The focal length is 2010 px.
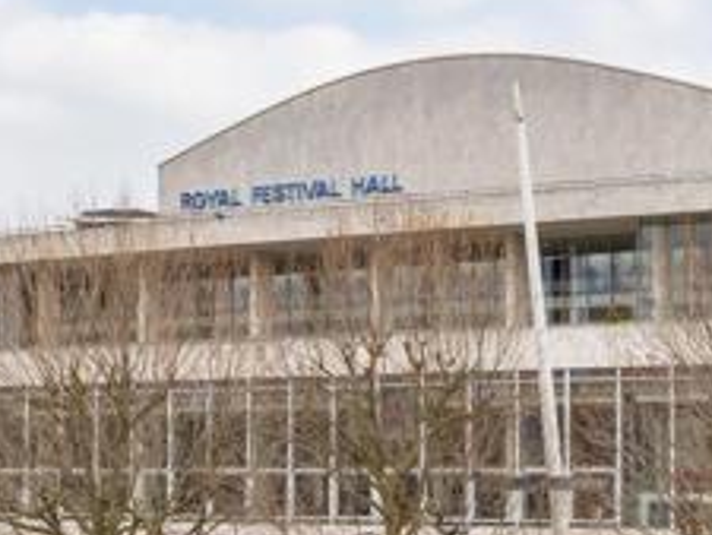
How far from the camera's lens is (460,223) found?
158 ft

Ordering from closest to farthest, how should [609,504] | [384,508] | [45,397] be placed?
[384,508], [45,397], [609,504]

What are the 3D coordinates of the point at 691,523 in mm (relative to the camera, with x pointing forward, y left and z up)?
(30426, -5068, -3876)

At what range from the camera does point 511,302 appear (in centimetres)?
4887

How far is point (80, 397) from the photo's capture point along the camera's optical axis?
38.3 m

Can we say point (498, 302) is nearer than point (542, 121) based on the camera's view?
Yes

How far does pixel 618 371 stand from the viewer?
161 ft

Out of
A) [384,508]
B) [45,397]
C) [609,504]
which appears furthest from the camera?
[609,504]

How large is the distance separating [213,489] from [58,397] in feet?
13.5

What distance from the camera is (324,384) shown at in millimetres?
40469

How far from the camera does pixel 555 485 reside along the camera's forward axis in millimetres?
34735

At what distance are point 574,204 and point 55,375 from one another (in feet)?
51.5

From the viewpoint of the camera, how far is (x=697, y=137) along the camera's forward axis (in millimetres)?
52785

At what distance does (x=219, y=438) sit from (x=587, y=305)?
12.2 meters

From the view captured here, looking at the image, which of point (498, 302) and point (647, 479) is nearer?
point (647, 479)

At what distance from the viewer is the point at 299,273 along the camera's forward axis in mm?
50008

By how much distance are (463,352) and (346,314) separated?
13.7 feet

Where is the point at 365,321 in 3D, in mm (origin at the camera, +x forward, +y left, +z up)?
(40006, -187, -1072)

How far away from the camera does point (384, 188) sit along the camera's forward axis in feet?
186

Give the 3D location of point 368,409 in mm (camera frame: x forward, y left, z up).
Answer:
(34700, -218, -2460)

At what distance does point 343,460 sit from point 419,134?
1730 centimetres

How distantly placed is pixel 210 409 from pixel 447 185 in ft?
52.1

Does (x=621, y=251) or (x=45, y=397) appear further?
(x=621, y=251)
